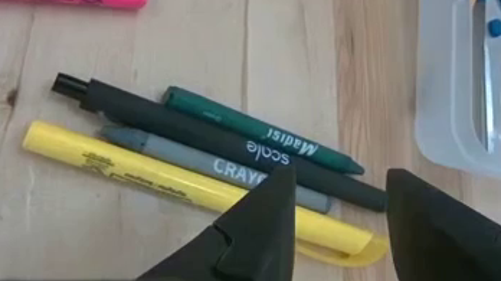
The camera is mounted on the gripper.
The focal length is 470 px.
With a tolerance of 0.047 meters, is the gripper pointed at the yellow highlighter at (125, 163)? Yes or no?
no

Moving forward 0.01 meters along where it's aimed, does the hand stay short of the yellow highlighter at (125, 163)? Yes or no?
yes

